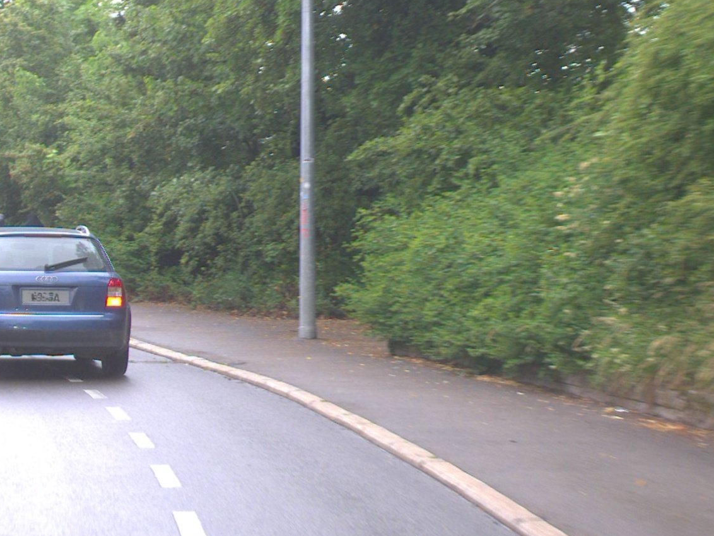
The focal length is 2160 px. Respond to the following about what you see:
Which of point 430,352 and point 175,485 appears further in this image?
point 430,352

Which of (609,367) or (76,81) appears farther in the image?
(76,81)

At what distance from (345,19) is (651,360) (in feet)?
45.3

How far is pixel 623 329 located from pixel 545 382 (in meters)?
2.37

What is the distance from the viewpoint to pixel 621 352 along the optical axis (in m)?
16.3

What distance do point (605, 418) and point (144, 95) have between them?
2682 centimetres

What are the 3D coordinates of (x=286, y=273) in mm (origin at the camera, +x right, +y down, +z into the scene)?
(-1165, 94, 35529)

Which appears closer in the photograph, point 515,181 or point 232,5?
point 515,181

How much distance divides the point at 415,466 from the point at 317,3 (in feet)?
49.3

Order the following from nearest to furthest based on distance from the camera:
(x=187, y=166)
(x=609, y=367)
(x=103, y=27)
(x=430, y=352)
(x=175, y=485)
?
(x=175, y=485), (x=609, y=367), (x=430, y=352), (x=187, y=166), (x=103, y=27)

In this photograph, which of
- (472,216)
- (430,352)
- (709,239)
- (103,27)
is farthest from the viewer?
(103,27)

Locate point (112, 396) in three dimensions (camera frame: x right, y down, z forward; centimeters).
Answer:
(-207, 108, 1823)

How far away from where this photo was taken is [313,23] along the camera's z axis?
90.3 feet

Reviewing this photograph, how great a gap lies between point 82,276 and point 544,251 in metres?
4.19

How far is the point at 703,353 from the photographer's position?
15.3 meters

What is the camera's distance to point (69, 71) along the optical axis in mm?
44901

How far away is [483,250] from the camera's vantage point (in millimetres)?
19122

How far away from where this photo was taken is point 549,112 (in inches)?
884

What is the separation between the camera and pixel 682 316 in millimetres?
15719

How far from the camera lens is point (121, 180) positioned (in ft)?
134

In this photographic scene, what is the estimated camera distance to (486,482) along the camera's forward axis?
467 inches

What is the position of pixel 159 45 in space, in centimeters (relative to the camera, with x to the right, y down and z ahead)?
(-354, -397, 3873)

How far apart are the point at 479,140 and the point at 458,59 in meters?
5.18
